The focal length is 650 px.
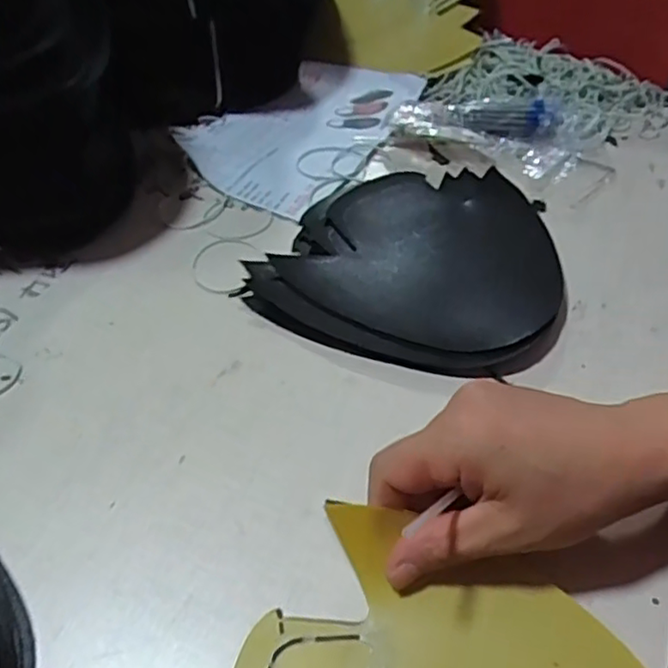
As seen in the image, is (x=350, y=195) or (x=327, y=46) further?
(x=327, y=46)

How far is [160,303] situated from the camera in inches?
17.01

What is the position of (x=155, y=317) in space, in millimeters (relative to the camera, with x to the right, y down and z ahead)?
(-116, -11, 424)

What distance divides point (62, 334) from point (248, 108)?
283mm

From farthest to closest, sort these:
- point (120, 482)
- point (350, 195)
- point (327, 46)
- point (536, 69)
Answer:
point (327, 46), point (536, 69), point (350, 195), point (120, 482)

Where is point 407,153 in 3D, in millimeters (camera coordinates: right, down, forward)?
(60, -149, 534)

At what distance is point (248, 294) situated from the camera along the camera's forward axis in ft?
1.41

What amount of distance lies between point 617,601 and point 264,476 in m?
0.18

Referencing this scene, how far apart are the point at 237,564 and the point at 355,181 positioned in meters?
0.30

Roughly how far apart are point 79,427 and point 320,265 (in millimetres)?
180

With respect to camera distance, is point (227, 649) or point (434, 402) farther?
point (434, 402)

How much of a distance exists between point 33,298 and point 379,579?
29.9cm

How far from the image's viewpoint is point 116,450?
14.06 inches

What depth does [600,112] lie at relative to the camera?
0.53 meters

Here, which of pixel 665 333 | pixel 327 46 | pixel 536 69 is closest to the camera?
pixel 665 333

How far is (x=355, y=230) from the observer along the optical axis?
0.46m

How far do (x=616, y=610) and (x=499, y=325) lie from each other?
167 millimetres

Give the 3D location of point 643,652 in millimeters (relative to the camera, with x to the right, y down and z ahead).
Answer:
(132, 136, 276)

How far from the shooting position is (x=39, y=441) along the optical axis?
0.36m

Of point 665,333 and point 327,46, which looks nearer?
point 665,333

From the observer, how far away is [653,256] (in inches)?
17.16

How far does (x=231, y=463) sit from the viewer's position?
0.35 meters

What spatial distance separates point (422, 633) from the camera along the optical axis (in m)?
0.28
